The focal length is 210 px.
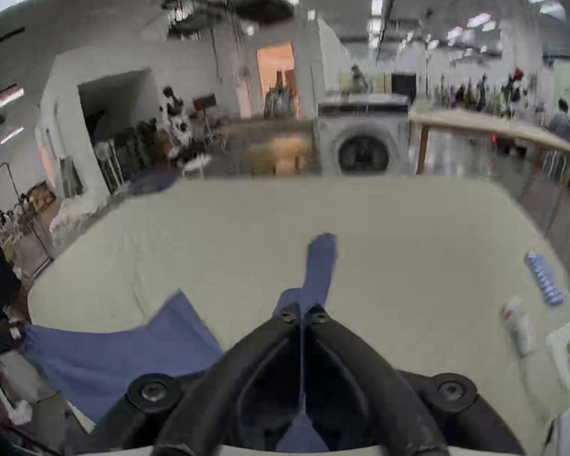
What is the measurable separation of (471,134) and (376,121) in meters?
0.666

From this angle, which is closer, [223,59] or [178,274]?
[178,274]

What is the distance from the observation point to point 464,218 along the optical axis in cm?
53.2

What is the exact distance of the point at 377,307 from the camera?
397mm

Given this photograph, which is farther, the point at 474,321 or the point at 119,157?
the point at 119,157

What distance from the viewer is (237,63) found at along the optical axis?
4913 millimetres

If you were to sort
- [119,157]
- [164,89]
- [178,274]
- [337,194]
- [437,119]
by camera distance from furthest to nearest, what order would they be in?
[119,157]
[164,89]
[437,119]
[337,194]
[178,274]

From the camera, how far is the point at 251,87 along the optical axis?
5653mm

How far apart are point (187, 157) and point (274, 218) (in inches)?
140.06

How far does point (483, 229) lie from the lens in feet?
1.542

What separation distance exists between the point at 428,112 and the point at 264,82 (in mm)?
5926

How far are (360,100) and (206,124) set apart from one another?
5.236m

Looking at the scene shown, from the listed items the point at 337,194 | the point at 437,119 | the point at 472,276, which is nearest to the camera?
the point at 472,276

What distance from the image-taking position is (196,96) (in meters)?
4.820

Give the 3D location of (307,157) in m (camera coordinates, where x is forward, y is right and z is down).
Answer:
(1.695, 0.186, -0.581)

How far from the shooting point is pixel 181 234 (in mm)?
743

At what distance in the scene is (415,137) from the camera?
44.78 inches

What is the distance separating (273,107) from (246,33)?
5822 millimetres

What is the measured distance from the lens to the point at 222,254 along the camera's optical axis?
0.624 metres

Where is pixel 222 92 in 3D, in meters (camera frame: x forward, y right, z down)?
(5.323, -1.927, -3.956)

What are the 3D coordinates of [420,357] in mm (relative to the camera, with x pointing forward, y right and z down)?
(287, 235, 240)

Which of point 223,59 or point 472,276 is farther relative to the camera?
point 223,59

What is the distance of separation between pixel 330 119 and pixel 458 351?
134.4 cm
